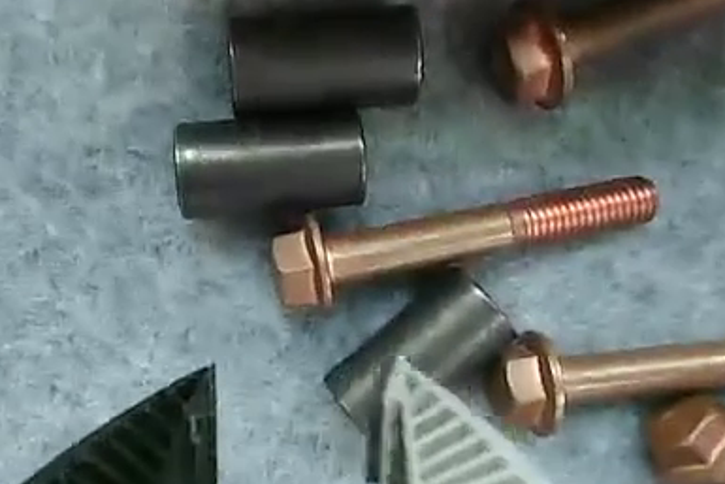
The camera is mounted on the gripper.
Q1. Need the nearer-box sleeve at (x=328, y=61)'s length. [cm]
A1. 3.2 cm

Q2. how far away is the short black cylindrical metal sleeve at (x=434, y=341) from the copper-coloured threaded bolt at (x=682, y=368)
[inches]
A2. 1.9 in

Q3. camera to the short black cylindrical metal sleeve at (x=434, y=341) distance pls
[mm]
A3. 151 mm

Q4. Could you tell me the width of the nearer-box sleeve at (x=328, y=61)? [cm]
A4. 1.7 cm

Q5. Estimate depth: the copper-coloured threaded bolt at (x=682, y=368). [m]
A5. 0.160 m

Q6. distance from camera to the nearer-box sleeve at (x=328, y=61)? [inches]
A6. 5.6 in

